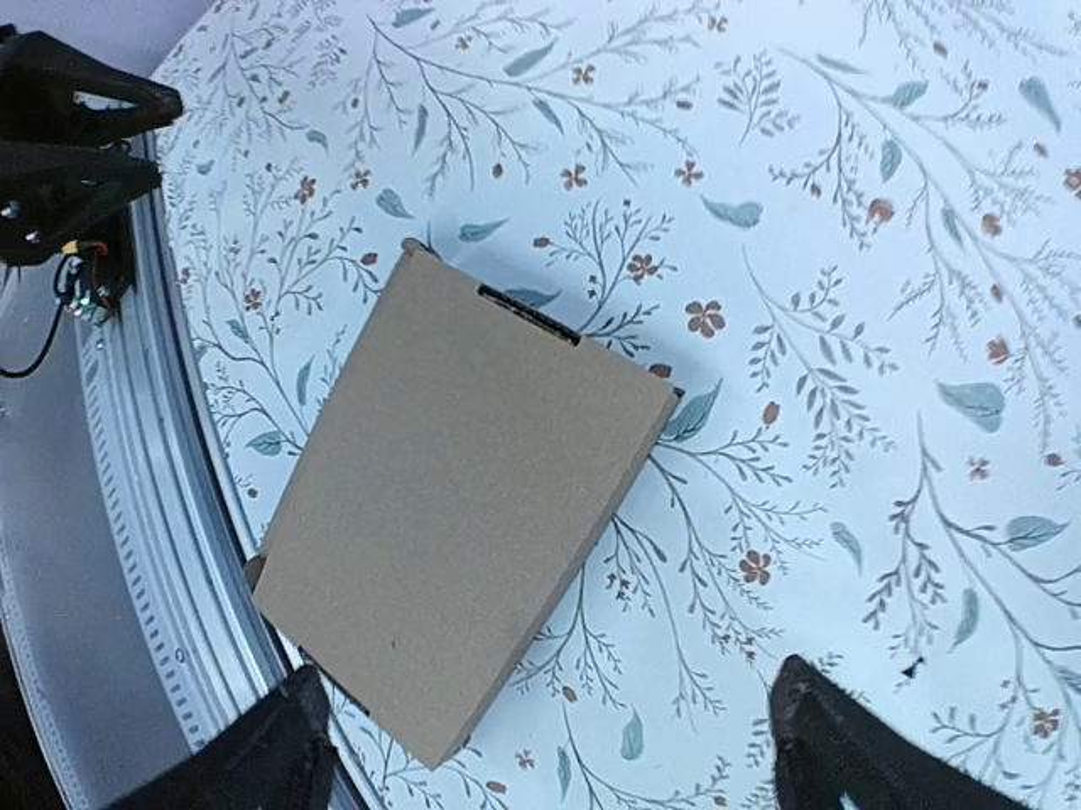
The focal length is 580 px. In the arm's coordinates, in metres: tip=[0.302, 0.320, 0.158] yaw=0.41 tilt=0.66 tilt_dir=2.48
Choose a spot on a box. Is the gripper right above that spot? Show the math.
Box: at (465, 540)
Where the gripper would land: (672, 573)
Gap right in the image ≈ -0.077 m
Gap up in the image ≈ 0.016 m
Image right, in the arm's axes = (cos(yaw), sin(yaw)) = (cos(0.41), sin(0.41)) = (0.917, 0.399)
Image up, in the arm's axes = (-sin(yaw), cos(yaw)) = (-0.399, 0.917)
Move = gap right · image right + gap up · image up = -0.077 · (0.917, 0.399) + 0.016 · (-0.399, 0.917) = (-0.077, -0.016) m
Target = tip + move = (0.302, 0.320) + (-0.077, -0.016) = (0.225, 0.304) m
Distance to move = √((-0.077)² + (-0.016)²) = 0.079 m
Lined up (within 0.02 m)? 0.079 ≥ 0.02, so no
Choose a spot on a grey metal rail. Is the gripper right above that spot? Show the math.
Grey metal rail: at (152, 557)
Where the gripper would land: (672, 573)
Gap right in the image ≈ -0.363 m
Gap up in the image ≈ -0.018 m (measured in the arm's xy plane; from this camera angle, the point appears above the landing spot)
Image right, in the arm's axes = (cos(yaw), sin(yaw)) = (cos(0.41), sin(0.41)) = (0.917, 0.399)
Image up, in the arm's axes = (-sin(yaw), cos(yaw)) = (-0.399, 0.917)
Move = gap right · image right + gap up · image up = -0.363 · (0.917, 0.399) + (-0.018) · (-0.399, 0.917) = (-0.326, -0.161) m
Target = tip + move = (0.302, 0.320) + (-0.326, -0.161) = (-0.024, 0.159) m
Distance to move = √((-0.326)² + (-0.161)²) = 0.364 m
Lined up (within 0.02 m)? 0.364 ≥ 0.02, so no
